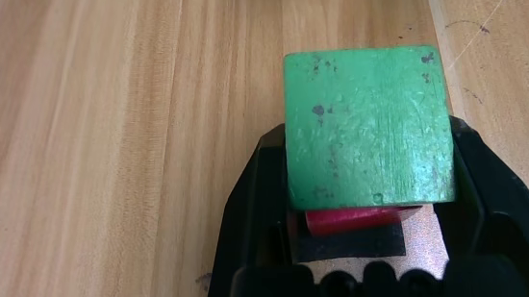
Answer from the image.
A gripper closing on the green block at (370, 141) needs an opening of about 4.1 cm.
